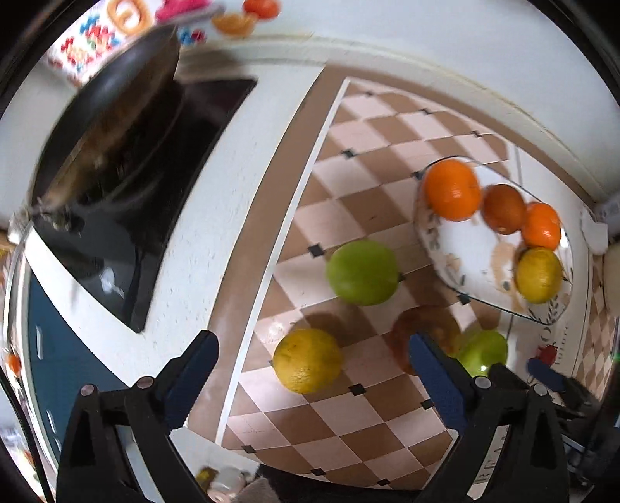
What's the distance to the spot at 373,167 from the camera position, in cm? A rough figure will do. 25 cm or so.
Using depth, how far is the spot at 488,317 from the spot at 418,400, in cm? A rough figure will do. My estimate is 12 cm.
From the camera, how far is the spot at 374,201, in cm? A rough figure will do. That's 24 cm.
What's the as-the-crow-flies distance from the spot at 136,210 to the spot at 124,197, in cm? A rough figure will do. Somewhere around 3 cm.
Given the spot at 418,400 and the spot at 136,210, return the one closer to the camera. Going with the spot at 418,400.
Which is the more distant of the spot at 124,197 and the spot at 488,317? The spot at 124,197 sits farther back.
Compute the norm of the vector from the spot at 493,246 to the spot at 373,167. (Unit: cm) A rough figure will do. About 17 cm apart.
